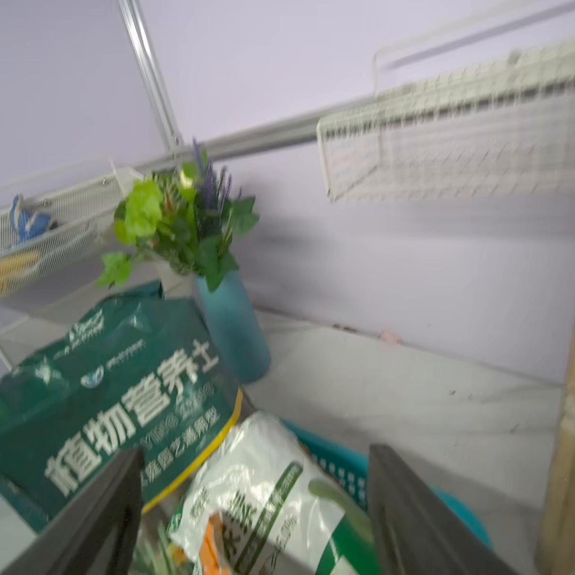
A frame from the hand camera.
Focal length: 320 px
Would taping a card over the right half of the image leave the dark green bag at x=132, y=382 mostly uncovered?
yes
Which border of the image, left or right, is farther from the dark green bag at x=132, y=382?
right
